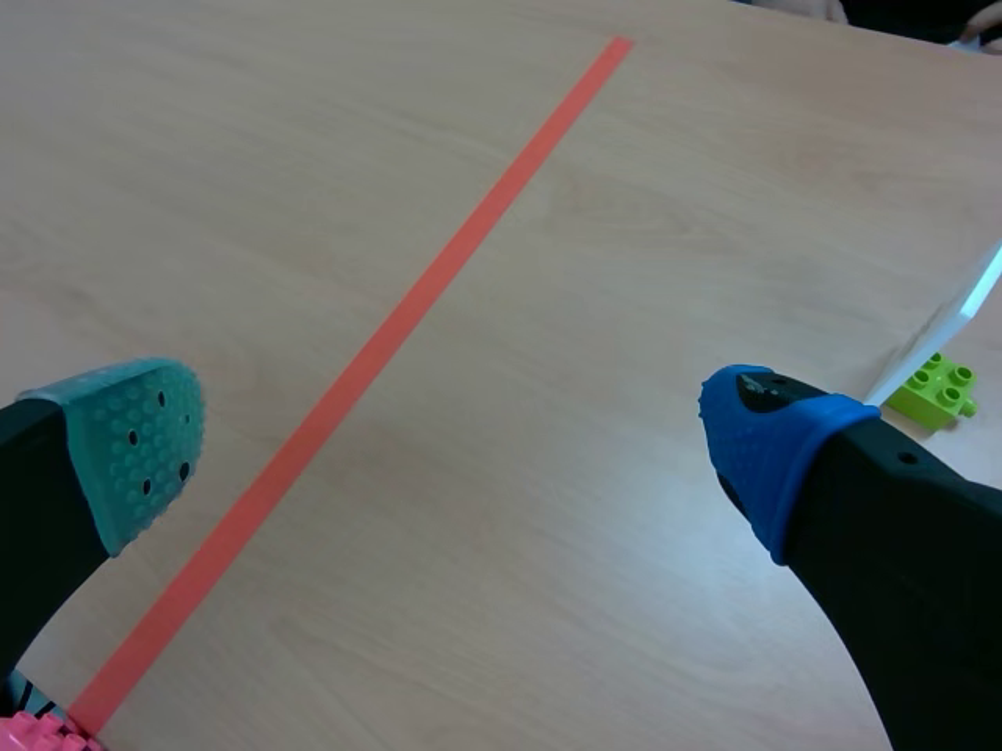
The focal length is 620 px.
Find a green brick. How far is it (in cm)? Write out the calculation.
Position in the image: (933, 395)
Edge pixels: (921, 424), (955, 363)
Size in the image = √((955 − 921)² + (424 − 363)²) = 70 px
Actual size ≈ 3.9 cm
Distance from the camera = focal length × actual size ÷ size in the image = 620 × 3.9 ÷ 70 = 34.5 cm
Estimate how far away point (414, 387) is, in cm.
36.6
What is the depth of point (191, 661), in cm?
29.1
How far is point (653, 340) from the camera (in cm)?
37.5
